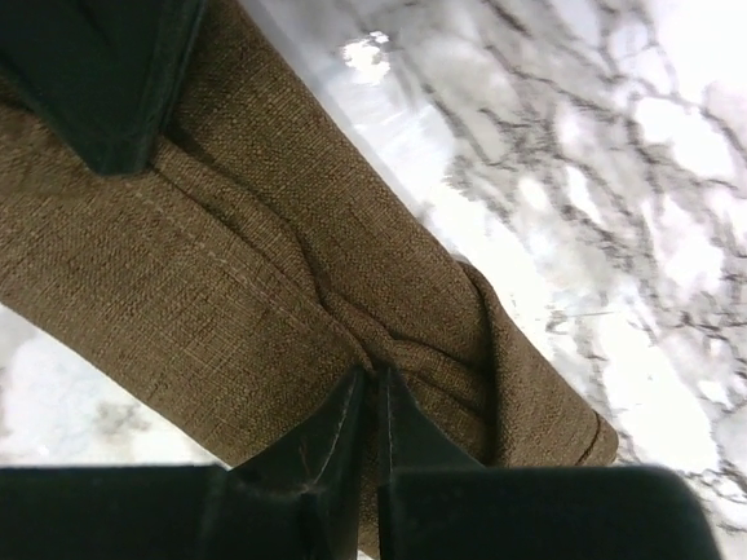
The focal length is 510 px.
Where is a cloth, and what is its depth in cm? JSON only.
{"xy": [225, 278], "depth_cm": 13.1}
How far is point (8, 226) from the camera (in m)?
0.124
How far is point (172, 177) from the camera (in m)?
0.127
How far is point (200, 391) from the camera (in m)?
0.136
